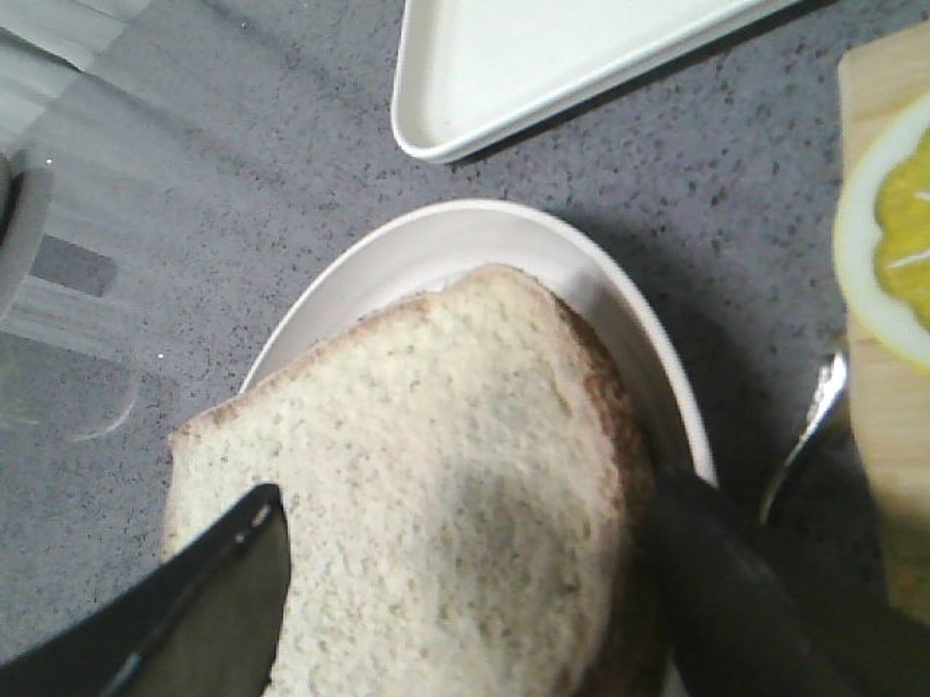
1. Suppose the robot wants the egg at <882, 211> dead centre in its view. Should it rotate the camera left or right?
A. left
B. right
B. right
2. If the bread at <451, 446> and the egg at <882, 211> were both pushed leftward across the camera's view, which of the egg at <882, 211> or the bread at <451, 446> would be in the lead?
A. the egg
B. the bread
B. the bread
